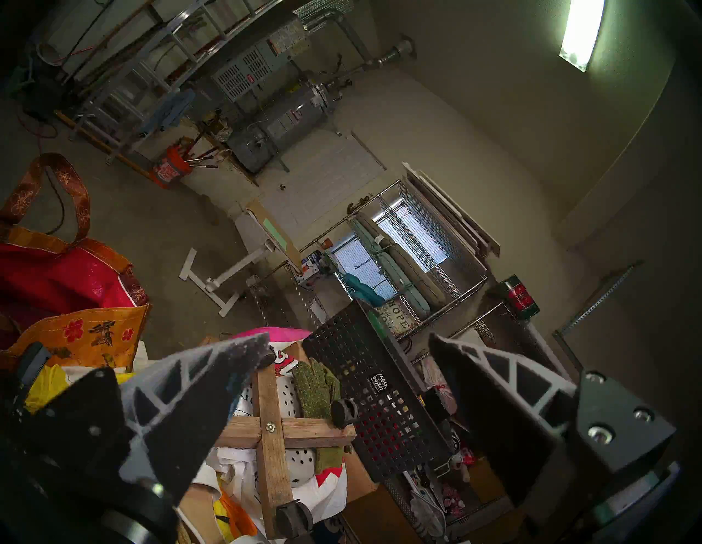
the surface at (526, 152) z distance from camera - 2.46 meters
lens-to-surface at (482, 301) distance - 2.39 meters
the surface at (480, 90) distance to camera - 2.49 meters
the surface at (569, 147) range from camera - 1.98 meters
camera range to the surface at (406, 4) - 2.44 meters
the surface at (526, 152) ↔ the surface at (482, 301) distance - 1.58 meters
